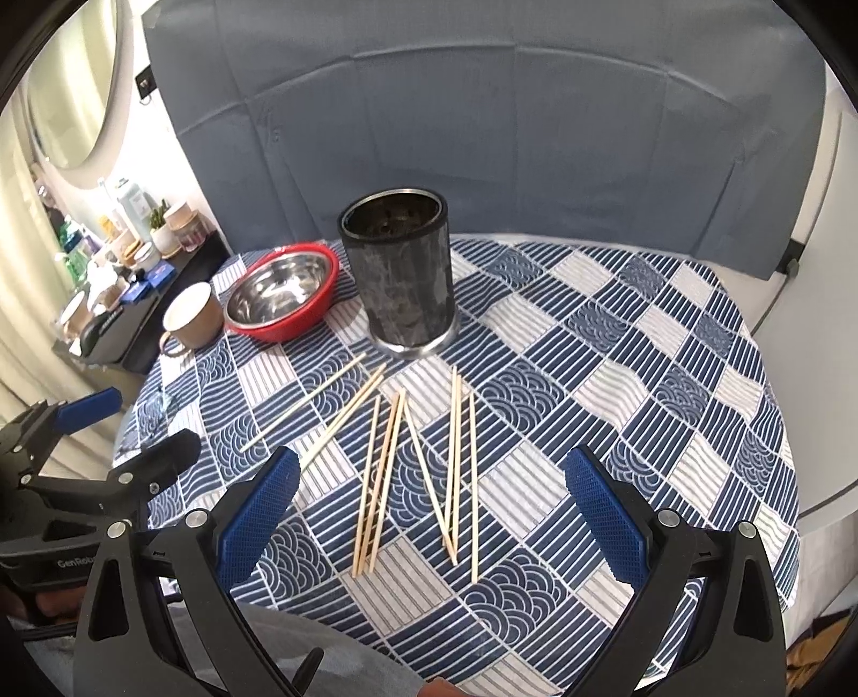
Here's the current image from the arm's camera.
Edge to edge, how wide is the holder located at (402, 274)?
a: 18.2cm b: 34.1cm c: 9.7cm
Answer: c: 9.7cm
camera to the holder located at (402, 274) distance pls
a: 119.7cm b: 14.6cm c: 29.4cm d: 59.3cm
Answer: c: 29.4cm
